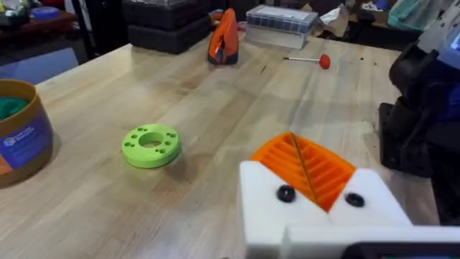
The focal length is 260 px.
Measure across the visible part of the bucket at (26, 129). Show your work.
True size ≈ 13.9 cm
Edge pixels: (26, 83), (26, 178)
Apparent size = 178 − 83 = 95 px
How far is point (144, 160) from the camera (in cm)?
37.5
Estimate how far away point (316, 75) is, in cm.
66.6
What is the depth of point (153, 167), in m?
0.388
